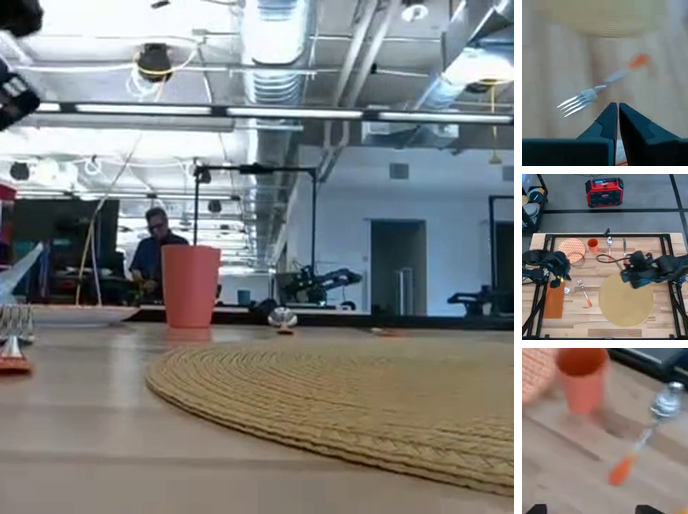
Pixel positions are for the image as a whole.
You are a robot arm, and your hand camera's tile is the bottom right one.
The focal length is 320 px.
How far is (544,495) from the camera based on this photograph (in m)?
0.476

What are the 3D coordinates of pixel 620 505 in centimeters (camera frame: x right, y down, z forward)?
(2.1, 10.9, 46.8)

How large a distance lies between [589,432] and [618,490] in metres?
0.114

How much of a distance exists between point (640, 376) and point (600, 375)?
0.146 m

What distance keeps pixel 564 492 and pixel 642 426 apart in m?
0.171

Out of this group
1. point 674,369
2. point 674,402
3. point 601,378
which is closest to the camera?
point 601,378

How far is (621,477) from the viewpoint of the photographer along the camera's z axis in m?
0.493

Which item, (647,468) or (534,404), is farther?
(534,404)

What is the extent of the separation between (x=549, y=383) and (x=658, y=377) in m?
0.194

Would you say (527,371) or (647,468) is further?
(527,371)

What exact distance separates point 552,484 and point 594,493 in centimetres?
6.7

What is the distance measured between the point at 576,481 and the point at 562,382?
0.151 metres

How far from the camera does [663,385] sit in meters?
0.591

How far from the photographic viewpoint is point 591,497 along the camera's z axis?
0.475 metres

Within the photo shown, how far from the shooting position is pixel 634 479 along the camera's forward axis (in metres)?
0.492

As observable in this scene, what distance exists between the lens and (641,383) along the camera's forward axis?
0.597 m

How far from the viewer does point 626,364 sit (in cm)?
62.2

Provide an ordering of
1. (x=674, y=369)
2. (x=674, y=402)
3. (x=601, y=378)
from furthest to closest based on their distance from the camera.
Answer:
1. (x=674, y=369)
2. (x=674, y=402)
3. (x=601, y=378)

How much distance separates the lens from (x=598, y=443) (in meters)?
0.528

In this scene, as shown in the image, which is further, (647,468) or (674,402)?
(674,402)

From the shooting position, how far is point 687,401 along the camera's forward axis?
573 millimetres

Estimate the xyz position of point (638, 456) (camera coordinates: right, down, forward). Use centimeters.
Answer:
(5.0, 4.0, 51.4)

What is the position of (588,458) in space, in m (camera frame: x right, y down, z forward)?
(-0.027, 0.044, 0.512)
